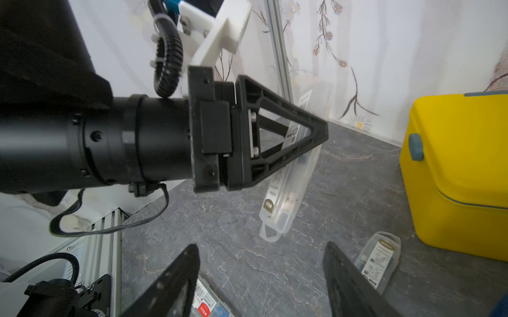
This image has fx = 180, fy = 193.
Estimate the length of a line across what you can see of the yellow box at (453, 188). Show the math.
Actual size: about 24.6 cm
Edge pixels: (453, 94), (453, 250)
Apparent size = 250 - 94 = 156 px
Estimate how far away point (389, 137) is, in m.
0.516
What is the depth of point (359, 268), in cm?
30.9
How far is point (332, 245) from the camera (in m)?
0.094
